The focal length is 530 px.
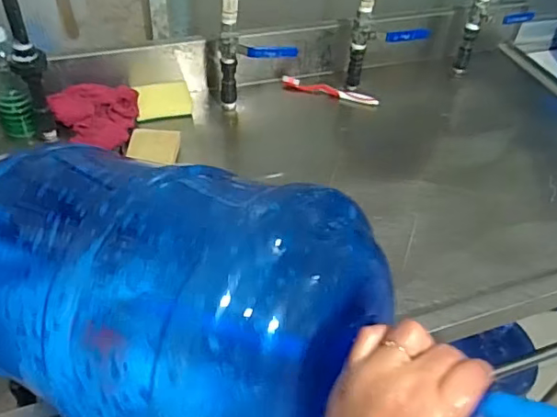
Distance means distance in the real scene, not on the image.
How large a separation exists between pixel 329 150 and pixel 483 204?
549 millimetres

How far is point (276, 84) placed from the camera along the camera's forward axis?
1.07 meters

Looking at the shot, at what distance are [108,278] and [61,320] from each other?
5.2 centimetres

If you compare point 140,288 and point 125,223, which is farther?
point 125,223

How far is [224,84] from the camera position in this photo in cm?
94.4

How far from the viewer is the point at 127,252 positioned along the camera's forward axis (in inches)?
14.48

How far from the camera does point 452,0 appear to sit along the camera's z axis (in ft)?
3.92

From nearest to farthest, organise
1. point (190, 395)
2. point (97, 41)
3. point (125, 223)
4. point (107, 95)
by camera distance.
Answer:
point (190, 395), point (125, 223), point (107, 95), point (97, 41)

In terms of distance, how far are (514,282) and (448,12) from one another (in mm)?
636

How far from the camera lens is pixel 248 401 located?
0.33m

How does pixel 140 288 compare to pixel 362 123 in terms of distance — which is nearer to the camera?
pixel 140 288

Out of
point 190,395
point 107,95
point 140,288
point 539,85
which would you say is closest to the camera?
point 190,395

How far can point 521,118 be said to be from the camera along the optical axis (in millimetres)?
1264

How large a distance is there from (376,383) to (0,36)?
0.76 m

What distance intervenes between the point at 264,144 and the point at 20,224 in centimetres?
72.0

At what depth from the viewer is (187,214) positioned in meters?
0.37

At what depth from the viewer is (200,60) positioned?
3.212 feet

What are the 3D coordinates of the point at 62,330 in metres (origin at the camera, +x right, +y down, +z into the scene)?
(-0.153, 0.087, 0.377)

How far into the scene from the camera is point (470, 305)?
0.70 m

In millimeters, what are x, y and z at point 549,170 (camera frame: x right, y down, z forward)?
(630, -89, 1236)

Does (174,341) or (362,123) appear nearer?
(174,341)

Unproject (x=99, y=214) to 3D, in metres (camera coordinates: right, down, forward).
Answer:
(-0.135, 0.004, 0.399)

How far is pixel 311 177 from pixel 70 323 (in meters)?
0.83
